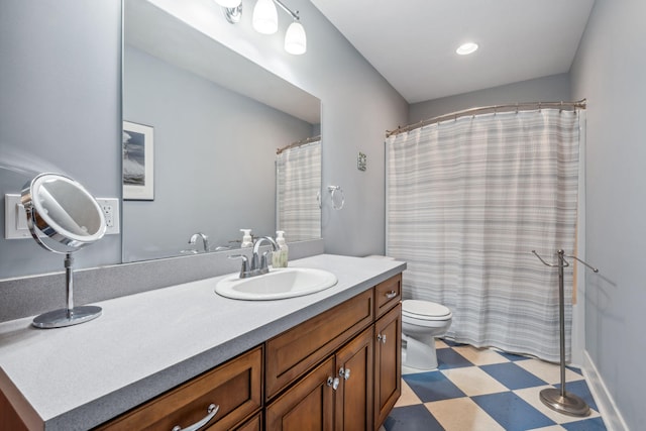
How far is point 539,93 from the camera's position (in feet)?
9.44

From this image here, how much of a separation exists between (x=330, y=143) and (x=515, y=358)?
2083mm

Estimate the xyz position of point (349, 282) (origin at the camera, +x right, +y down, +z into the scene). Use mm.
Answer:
(103, 257, 1149)

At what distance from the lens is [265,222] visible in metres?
1.57

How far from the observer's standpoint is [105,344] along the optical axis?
2.02ft

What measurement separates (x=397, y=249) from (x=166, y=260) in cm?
210

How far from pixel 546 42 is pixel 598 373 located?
91.4 inches

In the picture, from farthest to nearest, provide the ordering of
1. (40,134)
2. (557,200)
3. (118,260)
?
(557,200) > (118,260) > (40,134)

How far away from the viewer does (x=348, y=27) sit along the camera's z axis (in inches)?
84.3

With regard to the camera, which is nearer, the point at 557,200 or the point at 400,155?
the point at 557,200

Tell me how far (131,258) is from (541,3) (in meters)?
2.64

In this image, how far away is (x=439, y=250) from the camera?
253cm

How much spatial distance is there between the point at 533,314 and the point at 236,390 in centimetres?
234

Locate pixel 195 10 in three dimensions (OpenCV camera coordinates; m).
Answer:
(-0.52, -0.83, 1.20)

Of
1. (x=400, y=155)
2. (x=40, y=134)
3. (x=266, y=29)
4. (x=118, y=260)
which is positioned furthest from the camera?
(x=400, y=155)

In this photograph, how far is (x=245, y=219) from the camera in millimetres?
1469

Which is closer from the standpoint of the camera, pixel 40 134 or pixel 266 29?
pixel 40 134

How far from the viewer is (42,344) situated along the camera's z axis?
62 cm

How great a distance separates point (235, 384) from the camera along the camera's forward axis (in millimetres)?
665

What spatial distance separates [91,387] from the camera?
1.52ft

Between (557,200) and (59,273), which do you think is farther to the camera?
(557,200)

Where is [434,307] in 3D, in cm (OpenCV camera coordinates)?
(82, 67, 218)

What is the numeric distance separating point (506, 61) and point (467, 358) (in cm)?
247
